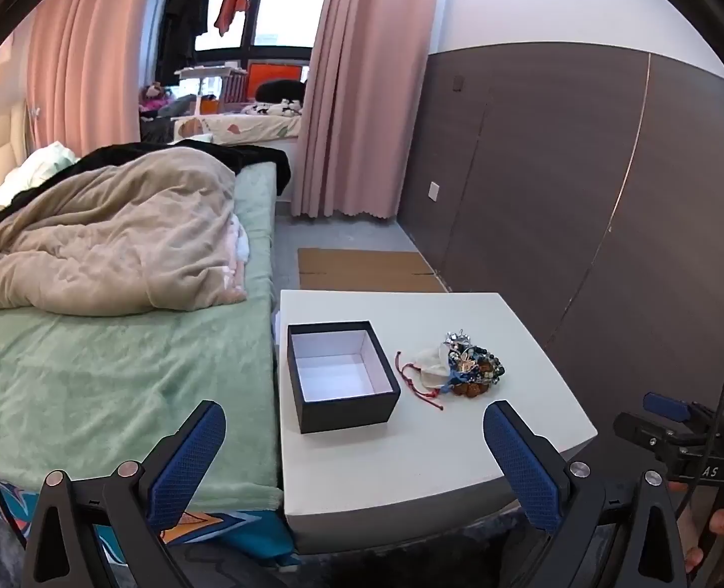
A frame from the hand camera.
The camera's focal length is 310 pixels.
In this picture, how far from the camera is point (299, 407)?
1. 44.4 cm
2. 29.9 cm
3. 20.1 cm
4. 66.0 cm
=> 2. 29.9 cm
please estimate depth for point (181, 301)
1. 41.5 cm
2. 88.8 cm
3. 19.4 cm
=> 1. 41.5 cm
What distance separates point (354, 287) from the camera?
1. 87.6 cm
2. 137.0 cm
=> 2. 137.0 cm
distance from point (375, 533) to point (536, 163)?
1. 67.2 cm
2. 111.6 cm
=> 2. 111.6 cm
